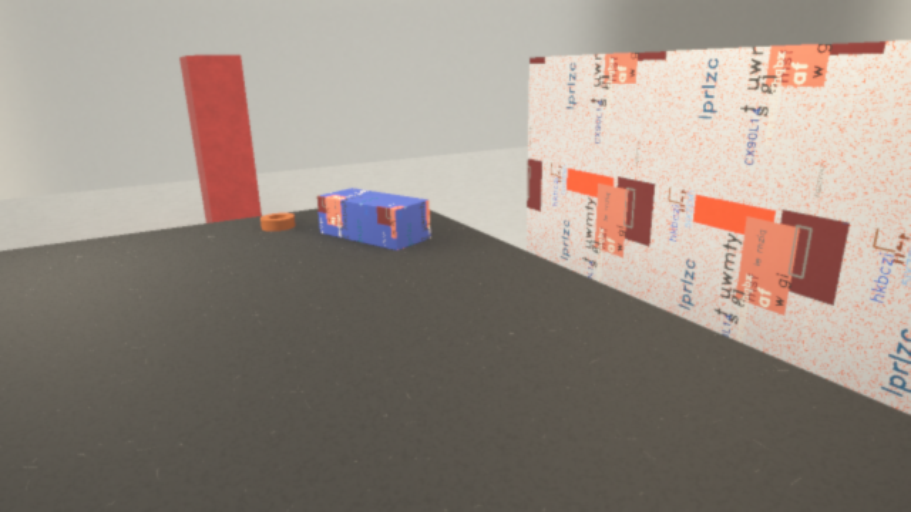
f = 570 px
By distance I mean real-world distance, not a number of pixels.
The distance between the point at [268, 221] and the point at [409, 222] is 27.6 centimetres.
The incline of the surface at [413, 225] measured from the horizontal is 90°.
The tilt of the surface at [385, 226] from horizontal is 90°.
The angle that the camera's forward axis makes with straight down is 72°.
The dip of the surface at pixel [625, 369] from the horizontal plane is 0°.
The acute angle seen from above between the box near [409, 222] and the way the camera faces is 52°.
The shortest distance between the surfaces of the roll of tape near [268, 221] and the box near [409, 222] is 6.8 centimetres.
